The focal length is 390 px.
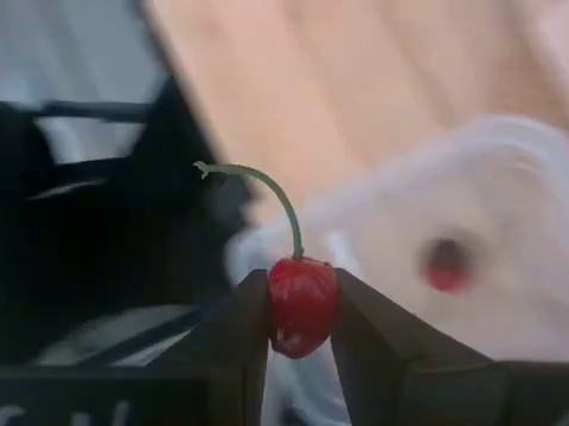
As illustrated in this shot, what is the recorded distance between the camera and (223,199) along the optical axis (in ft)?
0.97

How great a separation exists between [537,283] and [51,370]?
0.628ft

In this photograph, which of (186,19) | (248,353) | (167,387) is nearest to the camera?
(167,387)

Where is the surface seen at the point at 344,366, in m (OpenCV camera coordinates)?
(0.014, 0.035, 0.089)

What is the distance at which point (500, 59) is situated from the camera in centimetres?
15.7

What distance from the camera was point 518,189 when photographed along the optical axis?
16.7 cm

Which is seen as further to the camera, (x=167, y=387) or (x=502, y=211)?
(x=502, y=211)

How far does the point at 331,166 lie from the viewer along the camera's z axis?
22.6 cm

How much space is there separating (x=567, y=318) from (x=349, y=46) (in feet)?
0.52

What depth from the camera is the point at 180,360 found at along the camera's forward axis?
5.8cm

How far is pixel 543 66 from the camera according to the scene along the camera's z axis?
0.15 metres

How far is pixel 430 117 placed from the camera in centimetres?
18.1

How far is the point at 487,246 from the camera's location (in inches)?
7.15

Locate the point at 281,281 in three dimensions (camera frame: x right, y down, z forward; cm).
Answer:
(-0.1, 1.6, 9.3)

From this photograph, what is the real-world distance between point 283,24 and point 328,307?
7.11 inches

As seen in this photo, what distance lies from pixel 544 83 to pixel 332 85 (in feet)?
0.31

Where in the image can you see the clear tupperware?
(504,237)

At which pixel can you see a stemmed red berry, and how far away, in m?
[301,304], 0.091 m

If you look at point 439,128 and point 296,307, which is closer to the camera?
point 296,307
